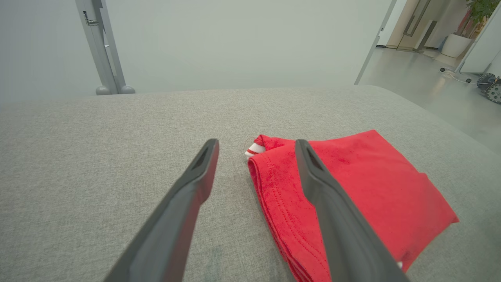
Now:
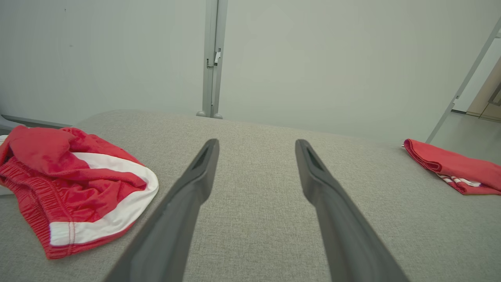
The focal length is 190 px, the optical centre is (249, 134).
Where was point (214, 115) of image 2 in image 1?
[122, 88]
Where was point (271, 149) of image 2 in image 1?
[179, 127]
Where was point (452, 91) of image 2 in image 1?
[377, 24]
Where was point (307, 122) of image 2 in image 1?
[239, 78]
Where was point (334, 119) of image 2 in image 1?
[267, 70]
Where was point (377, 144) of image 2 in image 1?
[311, 92]
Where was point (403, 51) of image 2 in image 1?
out of view
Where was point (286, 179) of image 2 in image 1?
hidden
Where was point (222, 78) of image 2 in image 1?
[115, 37]
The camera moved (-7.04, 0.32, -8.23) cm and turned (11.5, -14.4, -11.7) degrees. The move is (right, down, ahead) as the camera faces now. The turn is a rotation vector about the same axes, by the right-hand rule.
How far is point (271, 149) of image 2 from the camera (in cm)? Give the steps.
Same point in image 1: (179, 127)
Lens distortion: small
Corrected for the turn = (179, 127) rotated by (-11.5, 14.4, 11.7) degrees = (228, 156)
Disparity in x = 228 - 271 = -43 px
Pixels from centre = 228 - 249 = -21 px
Depth = (focal length × move right - pixels from centre × move ahead) / disparity = (190 × (-7.04) - (-21) × (-8.23)) / (-43) = (-1337.6 - 172.83) / (-43) = -1510.43 / (-43) = 35.1 cm
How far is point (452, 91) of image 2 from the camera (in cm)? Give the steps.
Same point in image 1: (377, 24)
Lens distortion: too large to triangulate
Depth ≈ 67.1 cm
